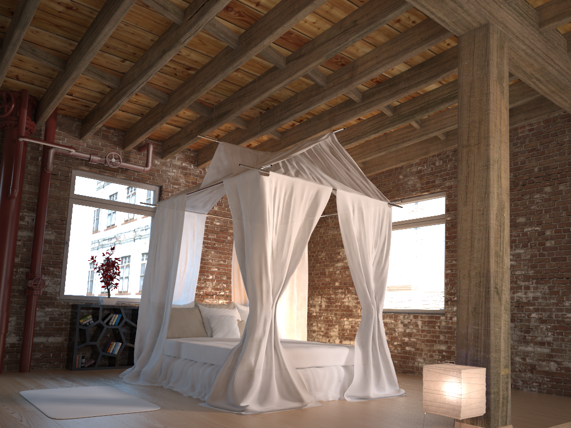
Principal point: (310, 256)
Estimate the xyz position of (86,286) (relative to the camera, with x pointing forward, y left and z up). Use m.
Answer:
(6.78, 3.08, -0.41)

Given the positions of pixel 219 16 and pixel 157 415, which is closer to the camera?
pixel 157 415

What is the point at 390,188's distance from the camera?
7.90m

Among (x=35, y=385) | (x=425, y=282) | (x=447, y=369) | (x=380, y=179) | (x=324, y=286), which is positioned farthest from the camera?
(x=324, y=286)

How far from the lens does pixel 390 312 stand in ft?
25.4

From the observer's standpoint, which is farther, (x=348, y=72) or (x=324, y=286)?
(x=324, y=286)

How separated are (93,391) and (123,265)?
274 centimetres

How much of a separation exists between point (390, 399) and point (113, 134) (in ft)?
17.3

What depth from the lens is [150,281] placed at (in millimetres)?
5834

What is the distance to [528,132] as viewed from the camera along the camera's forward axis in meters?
6.22

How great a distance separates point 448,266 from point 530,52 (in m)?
3.29

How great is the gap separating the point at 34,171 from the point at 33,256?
115 centimetres

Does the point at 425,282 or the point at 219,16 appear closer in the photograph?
the point at 219,16

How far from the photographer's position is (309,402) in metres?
4.40

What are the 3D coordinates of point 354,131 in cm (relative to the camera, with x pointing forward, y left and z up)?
(687, -62, 175)

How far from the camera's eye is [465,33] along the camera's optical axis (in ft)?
13.0

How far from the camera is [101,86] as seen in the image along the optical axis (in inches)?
231

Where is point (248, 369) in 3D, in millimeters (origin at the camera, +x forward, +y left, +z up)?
(4155, 511, -952)

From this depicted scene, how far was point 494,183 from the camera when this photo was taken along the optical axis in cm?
369

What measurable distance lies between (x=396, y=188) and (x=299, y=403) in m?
4.47

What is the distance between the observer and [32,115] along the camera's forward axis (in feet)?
20.2

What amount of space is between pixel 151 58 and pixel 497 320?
13.5ft

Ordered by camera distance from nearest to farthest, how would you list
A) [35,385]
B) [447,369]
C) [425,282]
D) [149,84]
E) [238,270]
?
[447,369] < [35,385] < [149,84] < [238,270] < [425,282]
